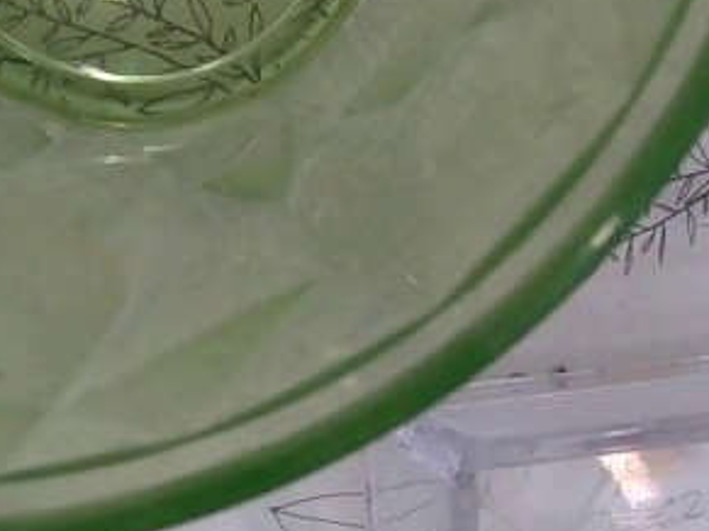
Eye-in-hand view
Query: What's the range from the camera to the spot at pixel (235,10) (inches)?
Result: 4.9
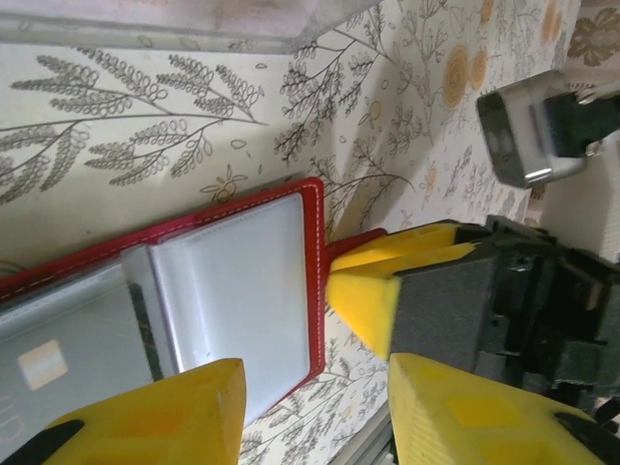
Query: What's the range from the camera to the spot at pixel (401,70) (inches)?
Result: 7.9
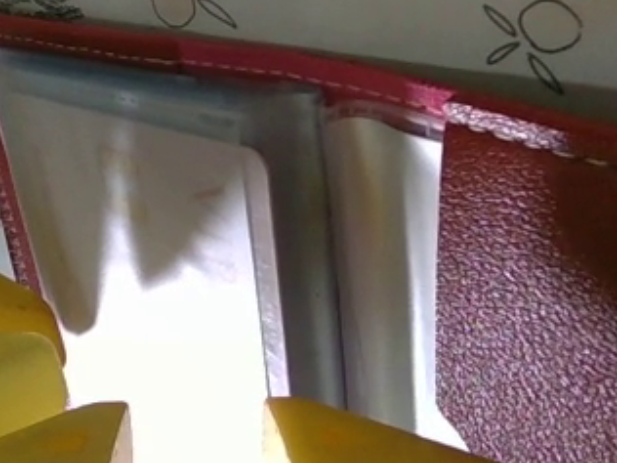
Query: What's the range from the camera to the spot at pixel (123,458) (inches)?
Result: 3.4
